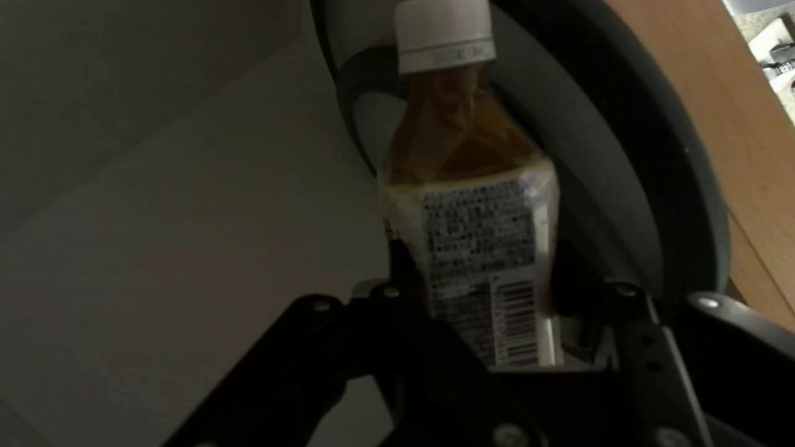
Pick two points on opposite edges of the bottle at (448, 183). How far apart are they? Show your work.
Actual size ≈ 5.8 cm
Edges: (379, 185), (556, 181)
Size in the image = sqrt((556 - 379)^2 + (185 - 181)^2) = 177 px
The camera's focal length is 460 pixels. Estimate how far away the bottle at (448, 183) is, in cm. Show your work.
Distance = focal length * actual size / size in the image = 460 * 5.8 / 177 = 15.1 cm
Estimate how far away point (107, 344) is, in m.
0.355
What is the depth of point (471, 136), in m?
0.147
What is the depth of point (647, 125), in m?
0.147
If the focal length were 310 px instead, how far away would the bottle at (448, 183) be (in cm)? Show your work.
Distance = focal length * actual size / size in the image = 310 * 5.8 / 177 = 10.2 cm
